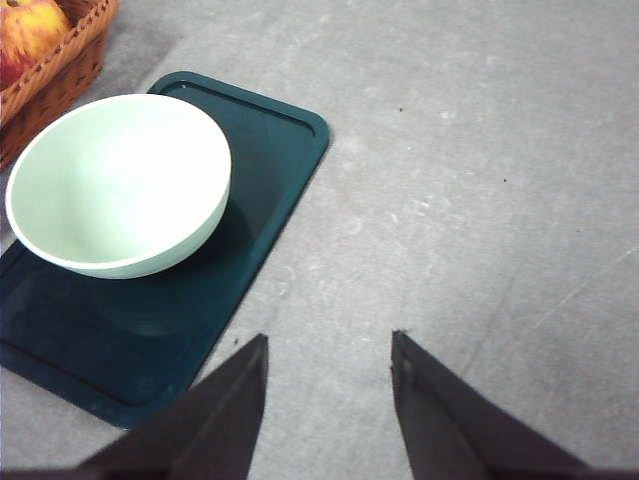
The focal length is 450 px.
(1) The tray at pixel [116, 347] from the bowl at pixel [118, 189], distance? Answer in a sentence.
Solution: A straight line from the tray at pixel [116, 347] to the bowl at pixel [118, 189] would be 116 millimeters long.
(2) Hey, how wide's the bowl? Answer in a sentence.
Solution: The physical width of the bowl comes out to 129 millimeters.
